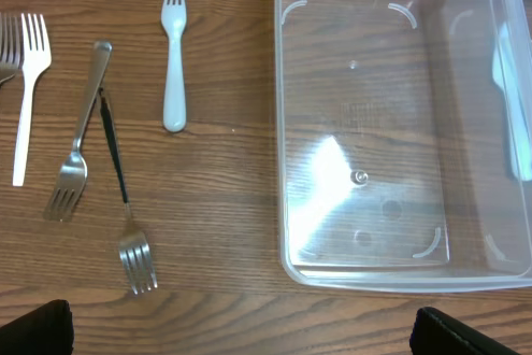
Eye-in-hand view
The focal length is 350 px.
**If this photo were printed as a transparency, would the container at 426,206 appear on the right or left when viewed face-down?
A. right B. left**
B.

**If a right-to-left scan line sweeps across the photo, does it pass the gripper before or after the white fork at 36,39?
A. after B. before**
B.

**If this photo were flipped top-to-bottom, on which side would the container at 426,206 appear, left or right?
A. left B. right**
B.

